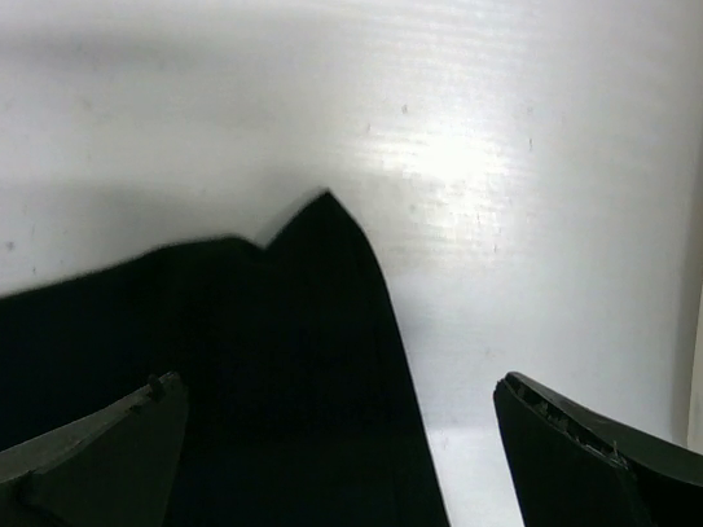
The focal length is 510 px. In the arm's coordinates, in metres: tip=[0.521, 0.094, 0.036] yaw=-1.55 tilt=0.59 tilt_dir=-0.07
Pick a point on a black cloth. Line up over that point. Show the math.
Black cloth: at (307, 506)
Spot straight below the gripper: (332, 335)
Error right in the picture ≈ -0.013 m
Error up in the picture ≈ -0.075 m
Picture right, in the arm's axes = (cos(yaw), sin(yaw)) = (cos(-1.55), sin(-1.55)) = (0.021, -1.000)
Picture up, in the arm's axes = (-sin(yaw), cos(yaw)) = (1.000, 0.021)
Move = error right × picture right + error up × picture up = -0.013 × (0.021, -1.000) + (-0.075) × (1.000, 0.021) = (-0.075, 0.011) m
Target = tip + move = (0.521, 0.094) + (-0.075, 0.011) = (0.446, 0.105) m
Length of the move = √((-0.075)² + 0.011²) = 0.076 m
Already lined up (within 0.02 m)? 0.076 ≥ 0.02, so no
